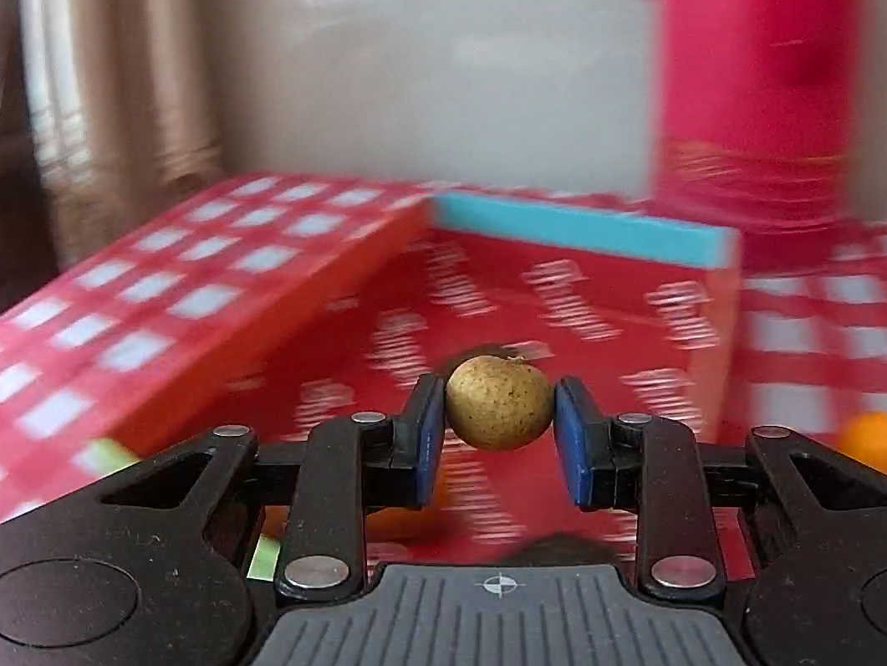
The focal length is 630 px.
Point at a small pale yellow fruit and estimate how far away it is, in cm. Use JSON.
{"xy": [498, 401], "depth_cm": 13.0}
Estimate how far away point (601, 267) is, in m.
0.335
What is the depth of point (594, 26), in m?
0.504
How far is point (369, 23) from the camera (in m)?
0.562
